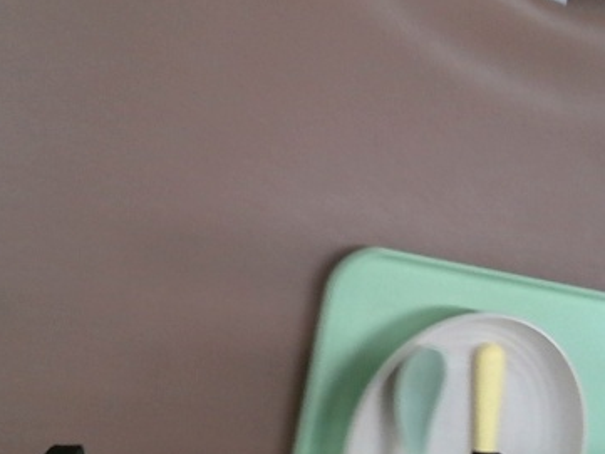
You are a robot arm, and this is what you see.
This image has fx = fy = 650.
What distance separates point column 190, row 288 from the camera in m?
Point column 190, row 288 sits about 0.399 m away.
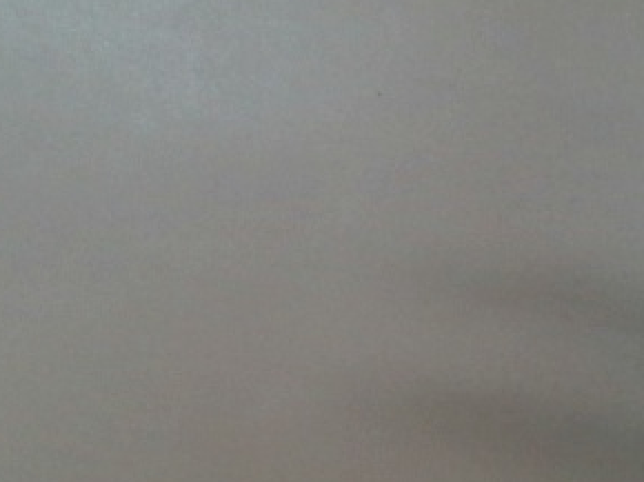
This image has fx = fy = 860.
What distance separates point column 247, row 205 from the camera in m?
Point column 247, row 205 sits about 0.598 m away.
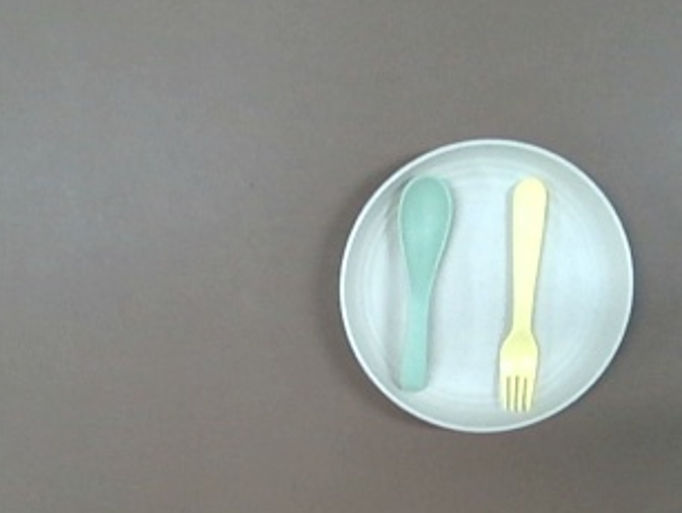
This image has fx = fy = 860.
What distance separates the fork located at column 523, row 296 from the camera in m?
The fork located at column 523, row 296 sits about 0.608 m away.
